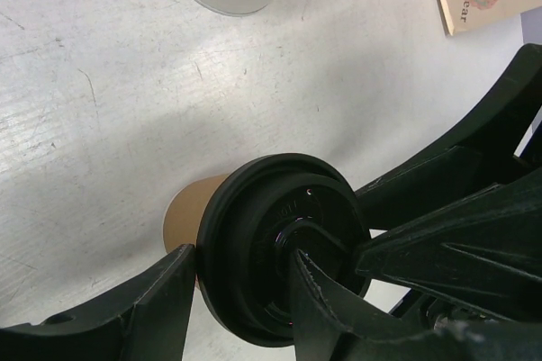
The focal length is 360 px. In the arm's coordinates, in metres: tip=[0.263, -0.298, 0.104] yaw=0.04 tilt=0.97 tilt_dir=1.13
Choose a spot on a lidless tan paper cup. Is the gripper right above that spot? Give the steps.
Lidless tan paper cup: at (185, 212)
Going straight down, the gripper lands at: (240, 255)
Offset right in the image ≈ 0.000 m
Offset up in the image ≈ 0.015 m
Image right, in the arm's axes = (cos(yaw), sin(yaw)) = (cos(0.04), sin(0.04)) = (0.999, 0.040)
Image up, in the arm's axes = (-sin(yaw), cos(yaw)) = (-0.040, 0.999)
Move = offset right · image right + offset up · image up = 0.000 · (0.999, 0.040) + 0.015 · (-0.040, 0.999) = (-0.001, 0.015) m
Goal = tip + move = (0.263, -0.298) + (-0.001, 0.015) = (0.262, -0.283) m
Distance to move = √((-0.001)² + 0.015²) = 0.015 m
Lined up (within 0.02 m)? 0.015 < 0.02, so yes
